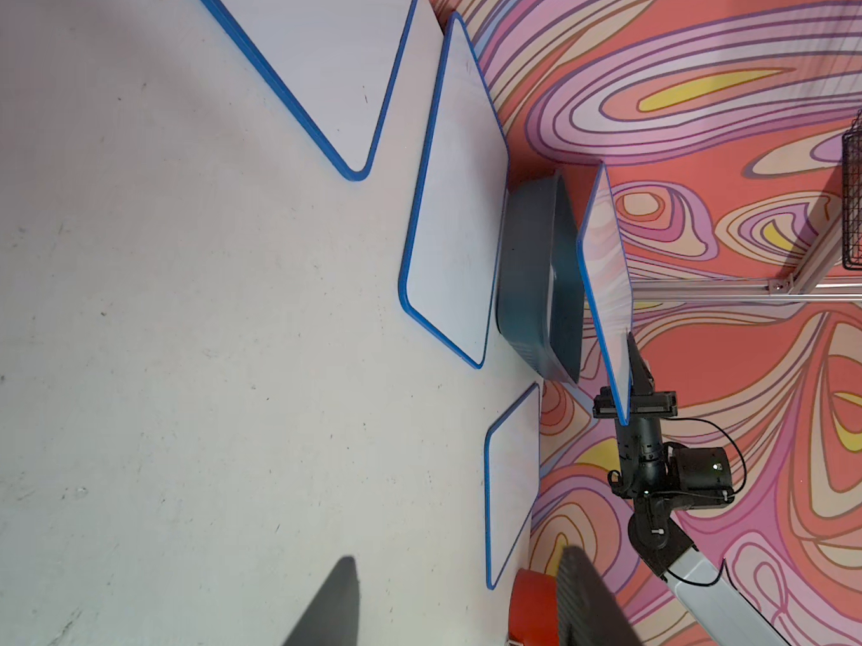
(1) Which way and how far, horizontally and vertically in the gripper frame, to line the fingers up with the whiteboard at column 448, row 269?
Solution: 0.4 cm to the right; 4.5 cm down
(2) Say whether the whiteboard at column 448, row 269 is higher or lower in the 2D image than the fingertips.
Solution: Higher
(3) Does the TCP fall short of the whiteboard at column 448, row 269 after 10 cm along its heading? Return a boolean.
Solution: True
